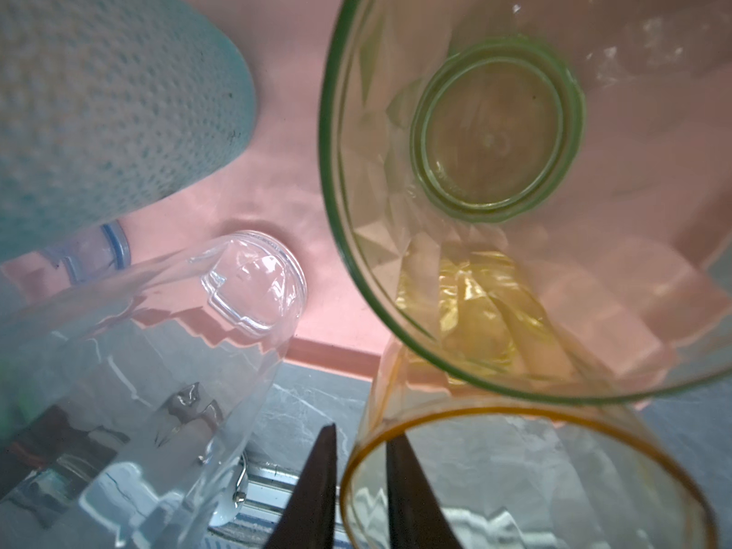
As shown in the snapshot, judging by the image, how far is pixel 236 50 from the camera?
0.399 ft

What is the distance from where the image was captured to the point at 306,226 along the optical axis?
0.500 ft

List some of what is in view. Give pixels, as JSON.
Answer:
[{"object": "amber glass", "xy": [518, 475]}, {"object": "green glass", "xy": [493, 142]}]

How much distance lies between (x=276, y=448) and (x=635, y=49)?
272mm

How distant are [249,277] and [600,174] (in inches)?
6.50

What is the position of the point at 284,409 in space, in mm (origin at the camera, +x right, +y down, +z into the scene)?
(-55, 84, 206)

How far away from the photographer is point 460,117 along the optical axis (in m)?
0.12

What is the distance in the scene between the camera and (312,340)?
0.18 metres

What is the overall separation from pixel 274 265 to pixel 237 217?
1.17 inches

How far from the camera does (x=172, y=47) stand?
3.10 inches

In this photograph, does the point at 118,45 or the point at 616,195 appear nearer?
the point at 118,45

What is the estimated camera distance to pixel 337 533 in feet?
0.54

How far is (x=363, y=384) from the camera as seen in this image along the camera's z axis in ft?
0.61

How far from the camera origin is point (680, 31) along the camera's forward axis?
0.348 ft

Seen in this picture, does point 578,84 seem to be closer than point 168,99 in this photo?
No

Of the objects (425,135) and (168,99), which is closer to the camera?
(168,99)

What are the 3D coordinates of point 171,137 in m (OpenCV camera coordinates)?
(-0.054, -0.035, 0.081)

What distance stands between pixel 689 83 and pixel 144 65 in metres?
0.17
